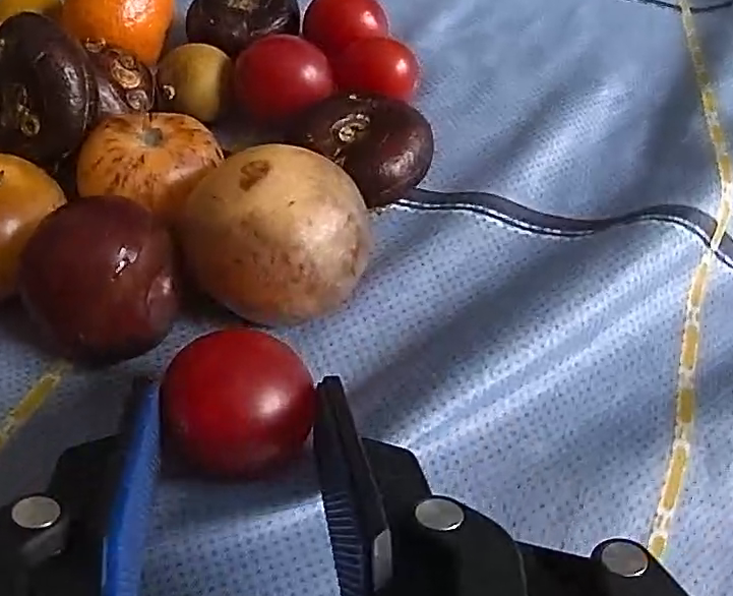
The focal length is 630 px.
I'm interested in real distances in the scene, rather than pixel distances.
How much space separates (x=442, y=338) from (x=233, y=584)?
74 millimetres

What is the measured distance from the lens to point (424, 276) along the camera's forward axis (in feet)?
0.542

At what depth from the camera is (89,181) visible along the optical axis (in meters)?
0.151

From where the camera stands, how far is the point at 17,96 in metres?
0.148

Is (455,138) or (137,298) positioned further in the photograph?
(455,138)

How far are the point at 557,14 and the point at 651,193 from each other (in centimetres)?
11.6

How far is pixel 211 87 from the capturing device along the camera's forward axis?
19.0cm

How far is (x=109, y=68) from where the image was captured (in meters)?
0.175

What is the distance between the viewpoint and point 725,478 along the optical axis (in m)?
0.128

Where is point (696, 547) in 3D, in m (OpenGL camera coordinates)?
(0.077, -0.056, -0.119)

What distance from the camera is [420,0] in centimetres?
25.2

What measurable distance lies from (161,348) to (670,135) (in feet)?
0.588

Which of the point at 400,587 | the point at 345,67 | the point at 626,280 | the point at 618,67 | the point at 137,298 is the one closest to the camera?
the point at 400,587

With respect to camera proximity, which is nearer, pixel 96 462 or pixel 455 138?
pixel 96 462

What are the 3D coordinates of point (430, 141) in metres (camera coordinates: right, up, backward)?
(0.020, 0.045, -0.179)

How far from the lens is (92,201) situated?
0.438ft

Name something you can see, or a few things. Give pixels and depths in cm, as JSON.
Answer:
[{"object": "red tomato", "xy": [236, 413], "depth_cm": 11.3}]

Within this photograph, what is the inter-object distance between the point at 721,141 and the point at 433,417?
142mm
